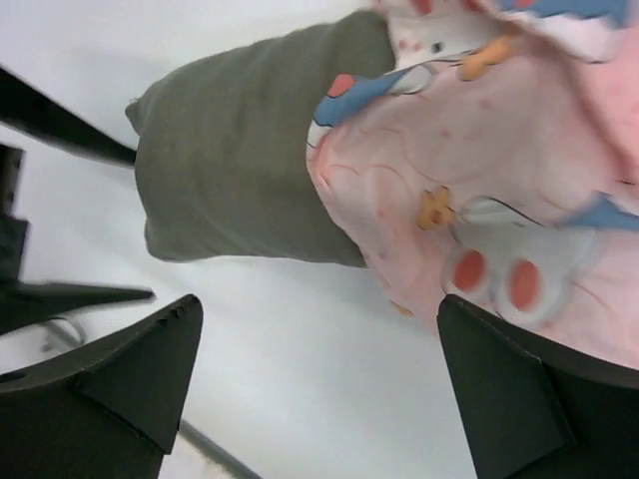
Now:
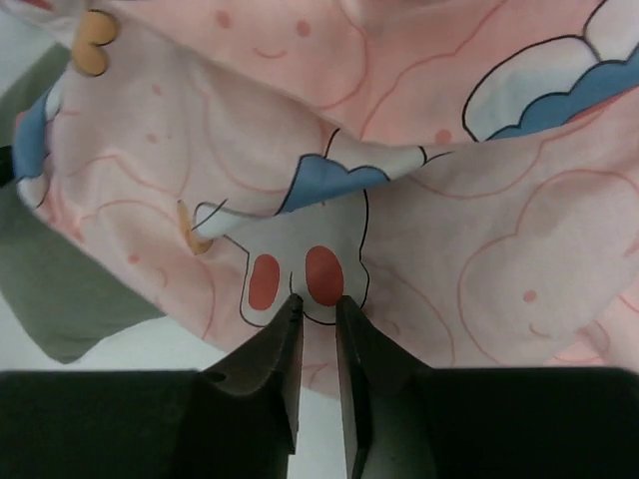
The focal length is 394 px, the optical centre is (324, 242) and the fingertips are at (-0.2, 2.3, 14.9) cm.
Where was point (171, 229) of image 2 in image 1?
[409, 202]
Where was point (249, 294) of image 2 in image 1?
[454, 275]
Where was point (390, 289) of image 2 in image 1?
[586, 312]
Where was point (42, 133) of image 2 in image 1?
[370, 99]
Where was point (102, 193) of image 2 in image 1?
[378, 155]
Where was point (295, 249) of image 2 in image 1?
[504, 256]
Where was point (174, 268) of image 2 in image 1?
[402, 233]
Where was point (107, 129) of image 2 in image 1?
[418, 113]
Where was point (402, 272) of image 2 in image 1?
[608, 302]
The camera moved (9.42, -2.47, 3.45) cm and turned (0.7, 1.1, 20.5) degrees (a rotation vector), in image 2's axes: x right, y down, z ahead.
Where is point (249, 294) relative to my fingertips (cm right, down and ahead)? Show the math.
Match in image 1: (454, 275)
Lens distortion: small
Corrected for the turn = (454, 275) rotated by (-0.7, -1.1, -20.5) degrees = (450, 234)
Disparity in x = 450 − 249 = 201 px
Pixels from centre = 450 − 324 = 126 px
Depth = (focal length × move right − pixels from centre × move ahead) / disparity = (394 × 9.42 − 126 × 3.45) / 201 = (3711.48 − 434.7) / 201 = 3276.78 / 201 = 16.3 cm
Right of the camera = (x − centre x) × depth / focal length = (249 − 324) × 16.3 / 394 = -3.1 cm
Down from the camera = (y − centre y) × depth / focal length = (294 − 242) × 16.3 / 394 = 2.2 cm
From the fingertips = (right, down, depth) − fingertips = (-3.1, 2.2, 16.3) − (-0.2, 2.3, 14.9) = (-2.9, -0.1, 1.4) cm
If I closed now, would that point be between the fingertips? maybe
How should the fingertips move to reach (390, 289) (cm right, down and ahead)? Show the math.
Match in image 1: (586, 312)
Lens distortion: small
Corrected for the turn = (586, 312) rotated by (-0.7, -1.1, -20.5) degrees = (584, 222)
Disparity in x = 584 − 390 = 194 px
Pixels from centre = 584 − 324 = 260 px
Depth = (focal length × move right − pixels from centre × move ahead) / disparity = (394 × 9.42 − 260 × 3.45) / 194 = (3711.48 − 897) / 194 = 2814.48 / 194 = 14.5 cm
Right of the camera = (x − centre x) × depth / focal length = (390 − 324) × 14.5 / 394 = 2.4 cm
Down from the camera = (y − centre y) × depth / focal length = (289 − 242) × 14.5 / 394 = 1.7 cm
From the fingertips = (right, down, depth) − fingertips = (2.4, 1.7, 14.5) − (-0.2, 2.3, 14.9) = (2.6, -0.6, -0.4) cm
If I closed now, would that point be between the fingertips? maybe
